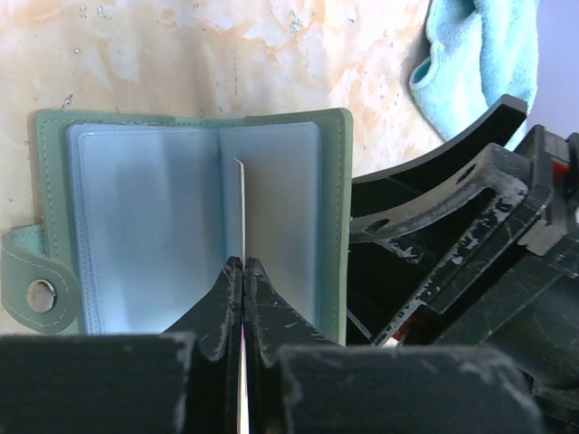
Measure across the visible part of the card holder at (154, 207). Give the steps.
Real size ≈ 11.0 cm
Edge pixels: (44, 216), (346, 225)
Size in pixels = √((346 − 44)² + (225 − 216)²) = 302 px
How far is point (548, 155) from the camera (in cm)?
11.5
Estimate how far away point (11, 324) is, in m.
0.142
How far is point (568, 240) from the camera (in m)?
0.098
